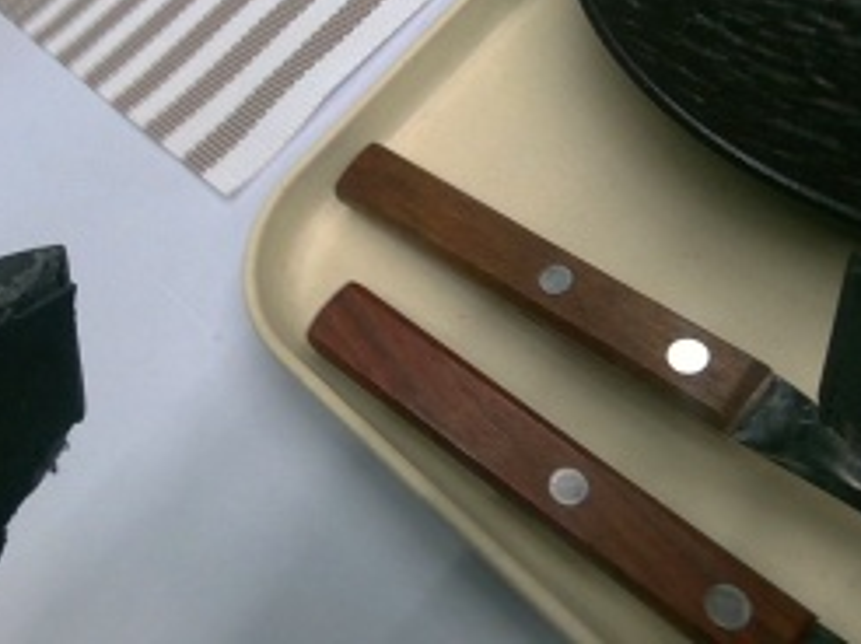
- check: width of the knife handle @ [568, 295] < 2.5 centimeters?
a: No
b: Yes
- b
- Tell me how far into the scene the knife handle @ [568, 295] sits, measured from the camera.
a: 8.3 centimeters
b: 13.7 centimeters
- b
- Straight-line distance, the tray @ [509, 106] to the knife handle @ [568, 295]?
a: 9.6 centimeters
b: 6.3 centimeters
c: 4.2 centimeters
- b
